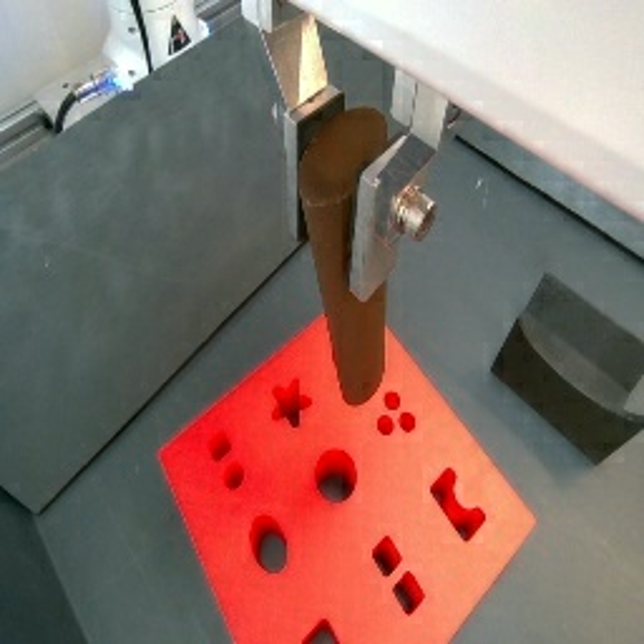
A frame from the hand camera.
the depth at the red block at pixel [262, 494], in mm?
332 millimetres
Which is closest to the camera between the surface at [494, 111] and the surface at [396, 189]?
the surface at [494, 111]
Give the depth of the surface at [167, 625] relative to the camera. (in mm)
335 millimetres
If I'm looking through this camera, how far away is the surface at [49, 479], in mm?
374 millimetres
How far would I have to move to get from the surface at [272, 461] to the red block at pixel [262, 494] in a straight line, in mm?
23 millimetres
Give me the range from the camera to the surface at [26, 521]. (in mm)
365 millimetres
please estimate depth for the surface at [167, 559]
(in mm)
357 millimetres
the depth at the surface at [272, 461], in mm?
344 millimetres
